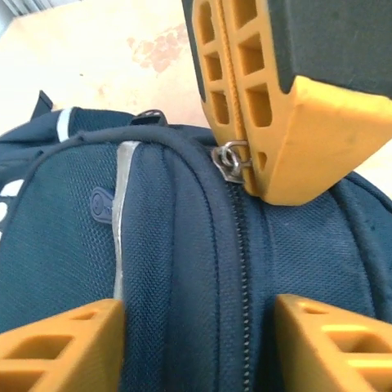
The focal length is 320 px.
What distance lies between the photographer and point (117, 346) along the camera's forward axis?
0.289 feet

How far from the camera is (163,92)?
0.385 m

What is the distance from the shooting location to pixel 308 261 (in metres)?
0.096

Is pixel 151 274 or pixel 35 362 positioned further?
pixel 151 274

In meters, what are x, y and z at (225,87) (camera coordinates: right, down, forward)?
(0.008, -0.031, 0.090)

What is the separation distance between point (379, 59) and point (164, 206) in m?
0.068

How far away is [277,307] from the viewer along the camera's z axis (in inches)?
3.47

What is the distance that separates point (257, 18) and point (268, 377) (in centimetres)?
9.0

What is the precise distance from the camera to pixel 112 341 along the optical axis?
3.25 inches

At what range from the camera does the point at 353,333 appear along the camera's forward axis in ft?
0.233

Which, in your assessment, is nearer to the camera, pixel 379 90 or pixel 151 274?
pixel 379 90

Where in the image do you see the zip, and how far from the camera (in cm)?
(245, 270), 8.6 cm

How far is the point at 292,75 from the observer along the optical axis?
0.063 m

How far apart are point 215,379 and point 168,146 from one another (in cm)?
7.0

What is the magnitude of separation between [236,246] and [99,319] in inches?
1.55

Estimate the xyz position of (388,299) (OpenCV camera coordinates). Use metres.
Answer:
(0.057, 0.030, 0.093)

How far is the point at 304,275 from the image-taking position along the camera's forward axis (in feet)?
0.309

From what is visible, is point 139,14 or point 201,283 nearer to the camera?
point 201,283
